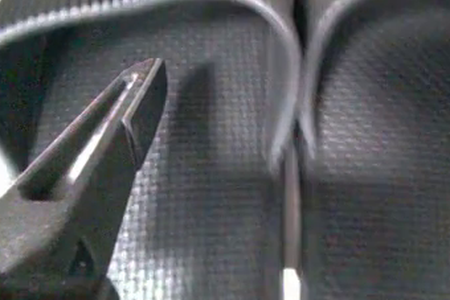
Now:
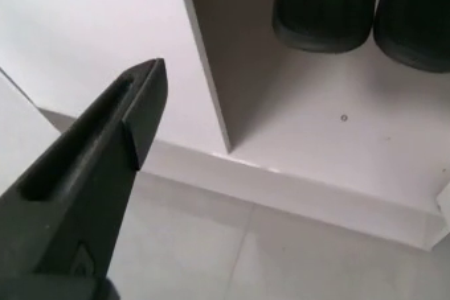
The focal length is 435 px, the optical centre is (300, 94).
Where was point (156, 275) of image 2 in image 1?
out of view
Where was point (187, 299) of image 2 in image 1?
out of view
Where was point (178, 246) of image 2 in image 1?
out of view
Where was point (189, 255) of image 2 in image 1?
out of view
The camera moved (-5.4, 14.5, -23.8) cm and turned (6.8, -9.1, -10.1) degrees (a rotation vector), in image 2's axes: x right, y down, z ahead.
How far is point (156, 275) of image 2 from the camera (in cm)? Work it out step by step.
In image 1: out of view, so can't triangulate
Estimated depth ~ 55.3 cm
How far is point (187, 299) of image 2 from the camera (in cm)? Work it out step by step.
In image 1: out of view, so can't triangulate
Estimated depth ~ 53.6 cm
